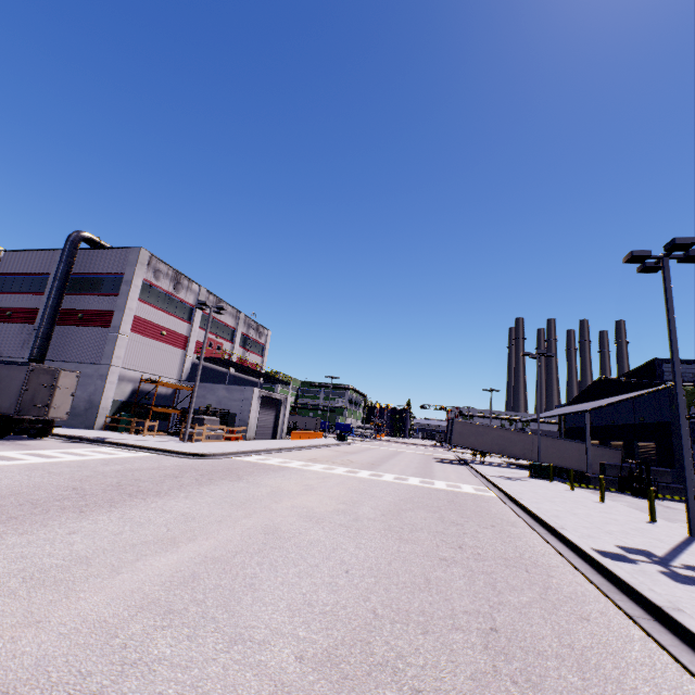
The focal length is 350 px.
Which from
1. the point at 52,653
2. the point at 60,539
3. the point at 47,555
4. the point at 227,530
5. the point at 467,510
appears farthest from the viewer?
the point at 467,510

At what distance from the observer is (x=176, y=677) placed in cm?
333

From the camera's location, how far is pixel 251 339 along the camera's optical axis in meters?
47.4

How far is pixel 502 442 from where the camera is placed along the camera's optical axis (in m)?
35.2

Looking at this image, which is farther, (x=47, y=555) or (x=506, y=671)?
(x=47, y=555)

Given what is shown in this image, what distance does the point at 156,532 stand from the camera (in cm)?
708

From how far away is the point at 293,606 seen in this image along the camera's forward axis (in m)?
4.83

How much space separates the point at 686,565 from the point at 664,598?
336cm

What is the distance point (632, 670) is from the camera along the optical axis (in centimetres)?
421

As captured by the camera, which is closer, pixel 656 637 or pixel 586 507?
pixel 656 637

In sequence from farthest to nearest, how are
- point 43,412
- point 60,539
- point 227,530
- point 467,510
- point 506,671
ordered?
point 43,412 > point 467,510 > point 227,530 > point 60,539 > point 506,671

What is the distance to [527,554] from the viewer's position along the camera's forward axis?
8.30 metres

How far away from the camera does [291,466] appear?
19.6m

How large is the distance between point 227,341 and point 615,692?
4210 centimetres

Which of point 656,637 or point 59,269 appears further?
point 59,269

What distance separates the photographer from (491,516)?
12125 mm

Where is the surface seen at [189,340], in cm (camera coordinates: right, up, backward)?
(-1599, 71, -3516)

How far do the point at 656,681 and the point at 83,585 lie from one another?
7.30 m

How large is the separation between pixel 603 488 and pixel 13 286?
47.1 meters

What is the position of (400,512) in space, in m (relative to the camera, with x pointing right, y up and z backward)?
(1.71, -5.34, -11.27)

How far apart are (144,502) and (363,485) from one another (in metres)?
9.06

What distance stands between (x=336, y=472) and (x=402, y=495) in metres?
5.52

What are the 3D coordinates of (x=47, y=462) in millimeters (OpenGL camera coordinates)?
(-11375, -4340, -13164)
